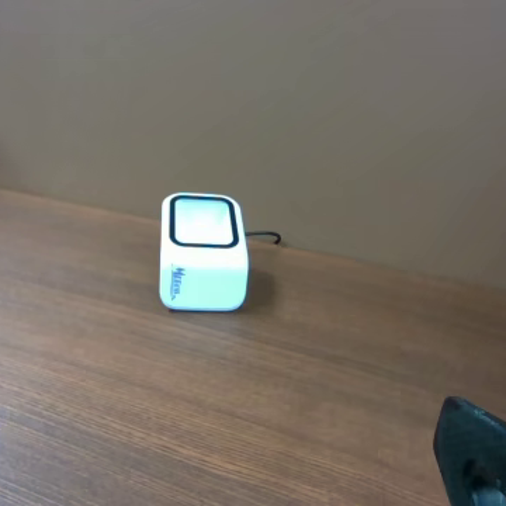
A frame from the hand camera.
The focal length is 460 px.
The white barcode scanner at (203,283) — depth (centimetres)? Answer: 45.9cm
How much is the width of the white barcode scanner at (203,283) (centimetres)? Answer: 8.7cm
